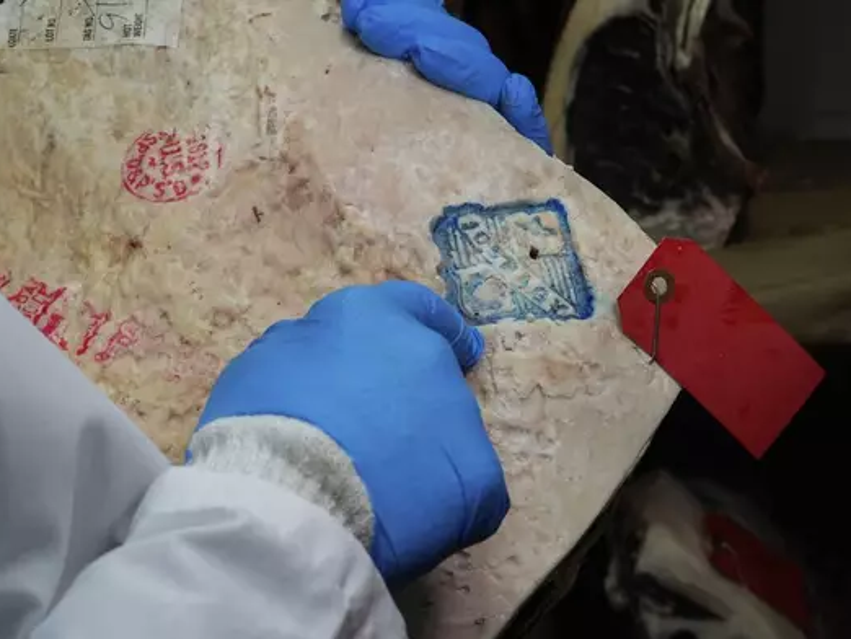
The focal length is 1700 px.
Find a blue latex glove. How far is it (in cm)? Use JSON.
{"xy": [385, 413], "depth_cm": 69.1}
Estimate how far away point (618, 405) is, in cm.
78.2
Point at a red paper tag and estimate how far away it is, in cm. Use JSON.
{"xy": [719, 344], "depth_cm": 77.7}
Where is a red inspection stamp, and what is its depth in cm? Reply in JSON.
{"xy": [168, 165], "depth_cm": 87.0}
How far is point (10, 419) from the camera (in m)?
0.573
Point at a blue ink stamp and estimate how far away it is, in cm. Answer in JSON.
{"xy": [511, 263], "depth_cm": 81.4}
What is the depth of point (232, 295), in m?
0.827
